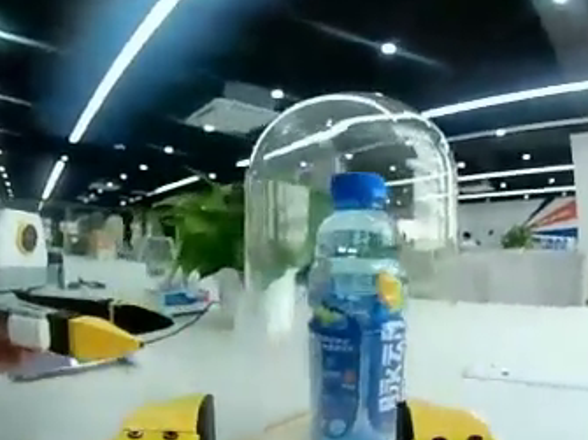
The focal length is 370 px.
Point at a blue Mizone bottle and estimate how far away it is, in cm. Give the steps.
Position in the image: (355, 319)
Edges: (309, 319), (404, 319)
Apparent size = 404 - 309 = 95 px
Actual size ≈ 6.3 cm
Depth = focal length × actual size / apparent size = 370 × 6.3 / 95 = 24.5 cm
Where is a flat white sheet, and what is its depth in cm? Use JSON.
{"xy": [571, 381], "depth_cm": 33.8}
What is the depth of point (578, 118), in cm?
395.4
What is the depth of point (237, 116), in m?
4.387
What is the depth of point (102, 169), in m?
5.082
